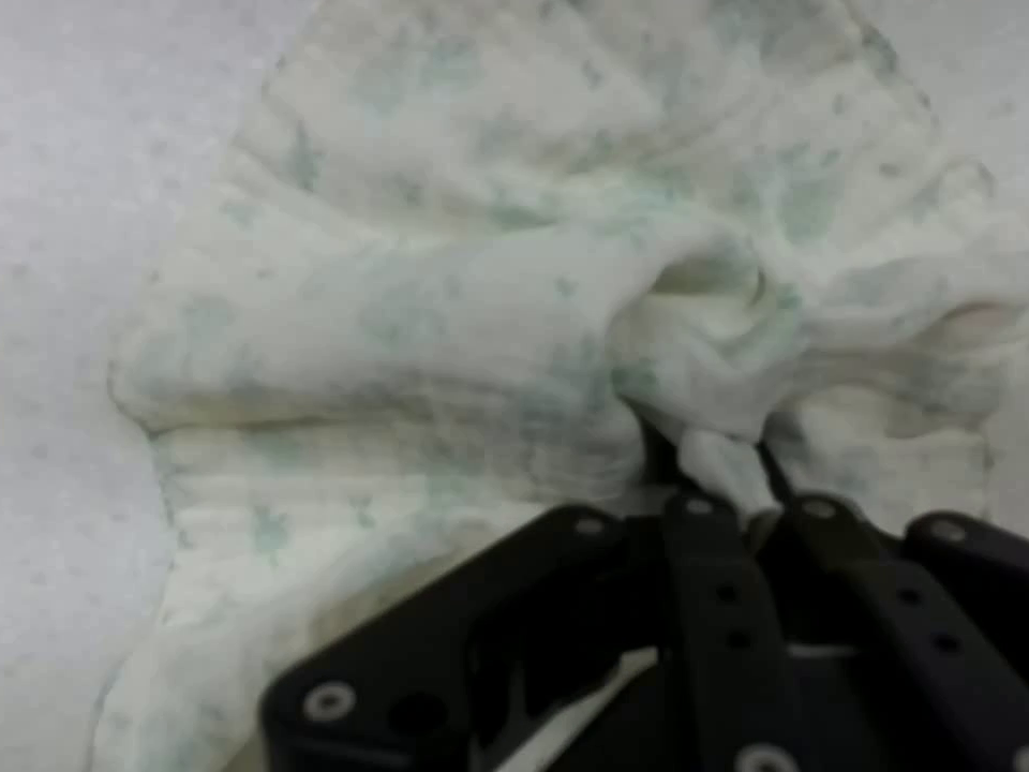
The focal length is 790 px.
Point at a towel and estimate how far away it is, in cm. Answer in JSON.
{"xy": [398, 311], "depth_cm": 14.2}
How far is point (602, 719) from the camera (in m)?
0.086
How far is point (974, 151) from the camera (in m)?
0.157
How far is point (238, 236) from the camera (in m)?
0.151
